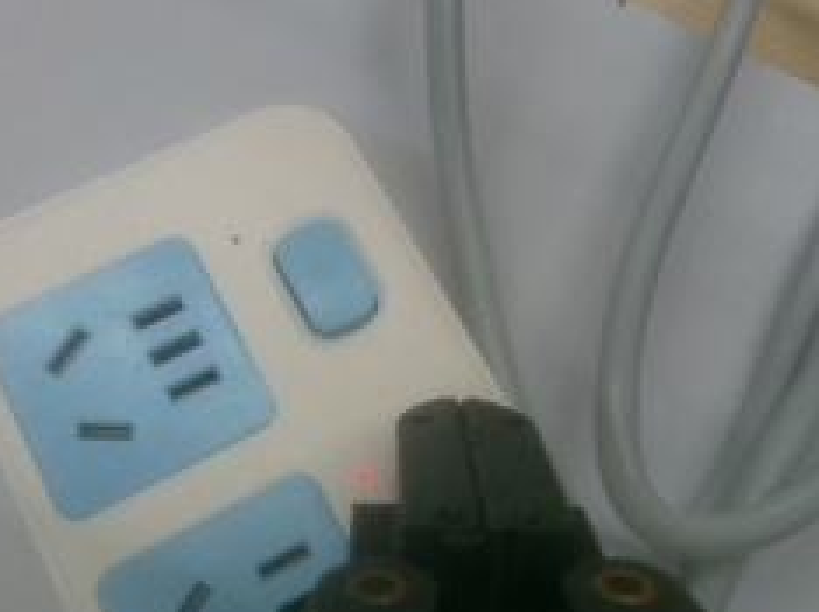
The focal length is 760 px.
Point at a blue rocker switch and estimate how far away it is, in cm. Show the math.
Position in the image: (327, 278)
Opposite edges: (301, 224), (354, 330)
Size in the image = √((354 - 301)² + (330 - 224)²) = 119 px
Real size ≈ 1.9 cm
Depth = focal length × real size / size in the image = 760 × 1.9 / 119 = 12.1 cm
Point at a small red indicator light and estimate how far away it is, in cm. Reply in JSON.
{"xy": [365, 470], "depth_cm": 11.0}
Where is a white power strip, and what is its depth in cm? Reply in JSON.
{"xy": [180, 414], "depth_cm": 11.3}
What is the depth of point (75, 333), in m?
0.12
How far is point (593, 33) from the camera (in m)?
0.17
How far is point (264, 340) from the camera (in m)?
0.12
